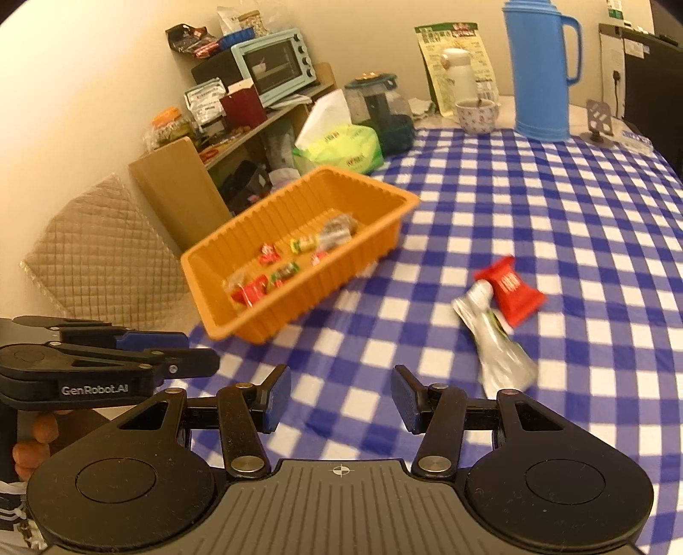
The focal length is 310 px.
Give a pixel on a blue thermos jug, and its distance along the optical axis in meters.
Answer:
(542,71), 0.404 meters

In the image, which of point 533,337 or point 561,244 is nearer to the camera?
point 533,337

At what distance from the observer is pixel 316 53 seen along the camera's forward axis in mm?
1170

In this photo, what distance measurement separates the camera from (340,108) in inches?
20.05

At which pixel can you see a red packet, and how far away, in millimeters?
(510,288), 277 millimeters

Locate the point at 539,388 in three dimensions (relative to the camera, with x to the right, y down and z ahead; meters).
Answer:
(0.170, 0.079, 0.226)

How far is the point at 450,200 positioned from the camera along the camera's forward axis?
43.7cm

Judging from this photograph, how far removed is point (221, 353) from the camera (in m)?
0.361

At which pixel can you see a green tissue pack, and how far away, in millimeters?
(343, 147), 512 millimeters

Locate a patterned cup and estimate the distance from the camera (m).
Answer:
(477, 116), 0.532 m

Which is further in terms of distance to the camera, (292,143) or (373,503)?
(292,143)

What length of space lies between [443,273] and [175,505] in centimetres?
34.4

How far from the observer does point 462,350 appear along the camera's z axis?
0.910 ft

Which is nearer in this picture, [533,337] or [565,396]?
[565,396]

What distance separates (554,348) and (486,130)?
0.512 metres

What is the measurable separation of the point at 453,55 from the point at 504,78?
23.42 inches

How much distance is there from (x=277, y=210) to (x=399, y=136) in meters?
0.285

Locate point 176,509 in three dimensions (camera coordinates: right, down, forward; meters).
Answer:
(-0.028, 0.037, 0.040)

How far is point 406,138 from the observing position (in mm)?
560

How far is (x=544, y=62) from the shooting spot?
38.7 cm

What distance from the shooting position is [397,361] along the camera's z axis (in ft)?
0.955

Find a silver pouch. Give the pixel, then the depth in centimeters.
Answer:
(497,346), 24.7 centimeters
